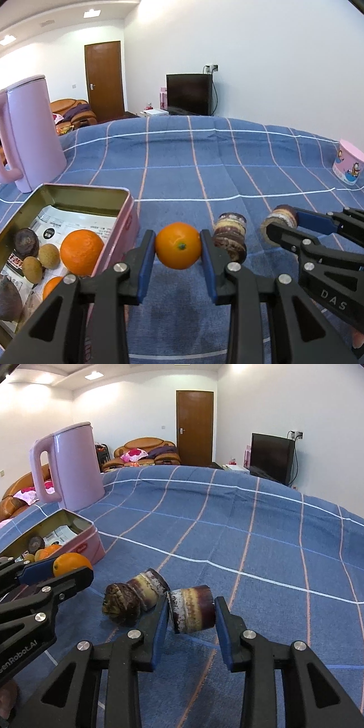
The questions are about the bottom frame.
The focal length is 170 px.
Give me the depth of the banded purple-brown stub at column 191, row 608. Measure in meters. 0.106 meters.
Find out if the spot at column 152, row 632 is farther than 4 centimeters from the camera yes
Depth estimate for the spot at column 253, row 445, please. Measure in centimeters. Somewhere near 163.2 centimeters.
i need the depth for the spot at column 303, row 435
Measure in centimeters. Somewhere near 97.1 centimeters.
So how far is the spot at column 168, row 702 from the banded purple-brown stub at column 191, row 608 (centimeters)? Approximately 7.8 centimeters.
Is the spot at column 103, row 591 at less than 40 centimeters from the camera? yes
